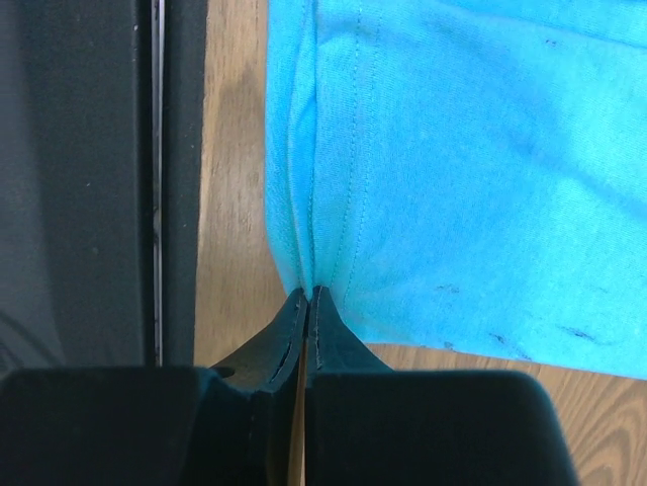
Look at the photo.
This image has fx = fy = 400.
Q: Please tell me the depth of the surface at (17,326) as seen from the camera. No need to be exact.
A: Around 17 cm.
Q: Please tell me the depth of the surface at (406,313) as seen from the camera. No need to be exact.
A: Around 15 cm.
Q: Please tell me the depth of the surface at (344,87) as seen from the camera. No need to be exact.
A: Around 13 cm.
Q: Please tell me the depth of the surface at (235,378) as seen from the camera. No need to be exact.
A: Around 7 cm.
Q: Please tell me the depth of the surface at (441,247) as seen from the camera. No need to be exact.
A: Around 15 cm.
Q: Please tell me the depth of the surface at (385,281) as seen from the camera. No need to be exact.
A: Around 15 cm.
